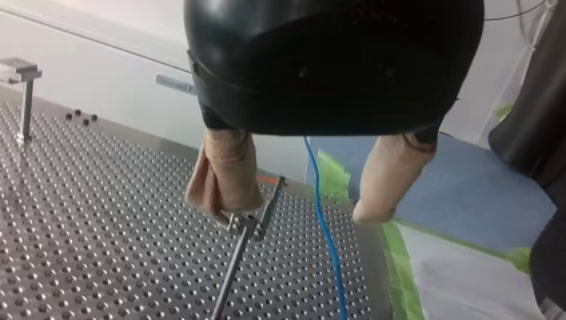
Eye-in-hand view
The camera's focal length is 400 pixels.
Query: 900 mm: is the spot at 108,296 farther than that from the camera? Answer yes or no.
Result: no
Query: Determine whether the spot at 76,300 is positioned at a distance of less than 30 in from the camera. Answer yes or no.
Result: yes
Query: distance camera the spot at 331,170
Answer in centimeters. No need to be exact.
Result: approximately 78 cm
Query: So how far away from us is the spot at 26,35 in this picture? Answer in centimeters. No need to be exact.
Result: approximately 106 cm
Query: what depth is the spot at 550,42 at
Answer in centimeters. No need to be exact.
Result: approximately 111 cm
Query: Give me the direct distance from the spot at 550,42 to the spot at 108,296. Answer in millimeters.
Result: approximately 1245 mm
